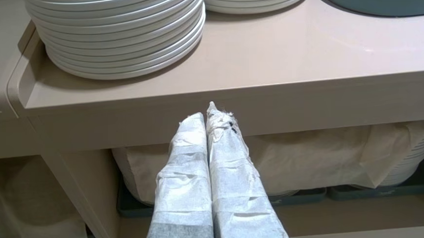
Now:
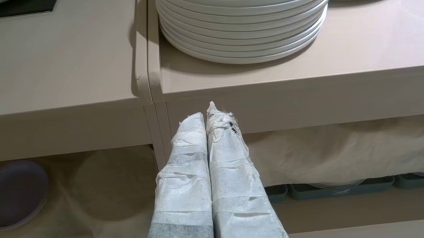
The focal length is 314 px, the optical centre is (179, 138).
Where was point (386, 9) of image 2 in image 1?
[275, 24]
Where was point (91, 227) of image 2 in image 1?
[20, 232]
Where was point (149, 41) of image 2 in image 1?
[22, 59]
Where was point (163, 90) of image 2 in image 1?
[25, 106]
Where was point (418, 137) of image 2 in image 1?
[338, 150]
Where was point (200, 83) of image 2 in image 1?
[65, 98]
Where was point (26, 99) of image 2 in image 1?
out of view
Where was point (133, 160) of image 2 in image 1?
hidden
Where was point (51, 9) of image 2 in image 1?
out of view
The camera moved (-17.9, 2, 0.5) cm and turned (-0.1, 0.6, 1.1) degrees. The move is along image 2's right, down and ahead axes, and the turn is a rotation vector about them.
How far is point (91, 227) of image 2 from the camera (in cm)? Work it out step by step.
Match in image 1: (20, 232)
Lens distortion: small
With the camera's turn undone = (20, 232) rotated by (0.1, -0.6, -1.1) degrees = (18, 235)
Disparity in x = 18 - 91 = -73 px
Pixels from centre = 18 - 179 = -161 px
Depth = (focal length * move right - pixels from centre * move ahead) / disparity = (314 * (-17.9) - (-161) * 0.5) / (-73) = (-5620.6 - (-80.5)) / (-73) = -5540.1 / (-73) = 75.9 cm
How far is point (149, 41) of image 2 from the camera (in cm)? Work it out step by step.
Match in image 1: (22, 59)
Lens distortion: small
With the camera's turn undone = (22, 59) rotated by (0.1, -0.6, -1.1) degrees = (16, 61)
Disparity in x = 16 - 149 = -133 px
Pixels from centre = 16 - 179 = -163 px
Depth = (focal length * move right - pixels from centre * move ahead) / disparity = (314 * (-17.9) - (-163) * 0.5) / (-133) = (-5620.6 - (-81.5)) / (-133) = -5539.1 / (-133) = 41.6 cm
